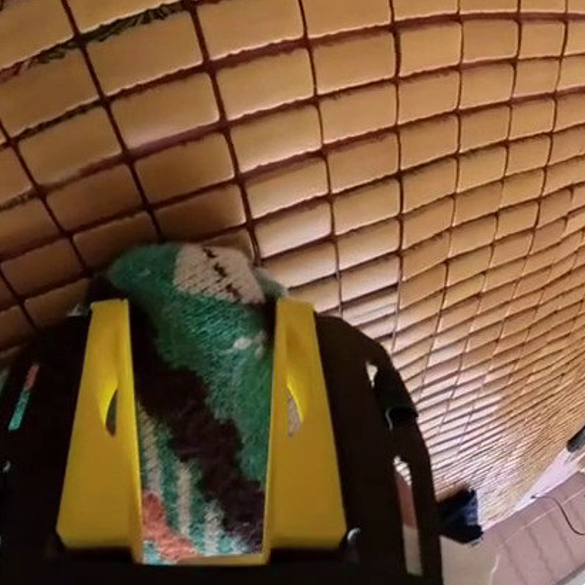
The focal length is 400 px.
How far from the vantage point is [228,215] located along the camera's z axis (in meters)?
0.15

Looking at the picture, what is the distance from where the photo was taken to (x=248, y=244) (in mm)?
159

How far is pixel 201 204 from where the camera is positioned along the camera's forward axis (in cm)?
14.1

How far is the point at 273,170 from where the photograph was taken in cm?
14.4

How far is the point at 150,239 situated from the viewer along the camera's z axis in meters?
0.14

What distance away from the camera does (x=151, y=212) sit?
0.442 ft

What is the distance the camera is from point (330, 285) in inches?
7.52
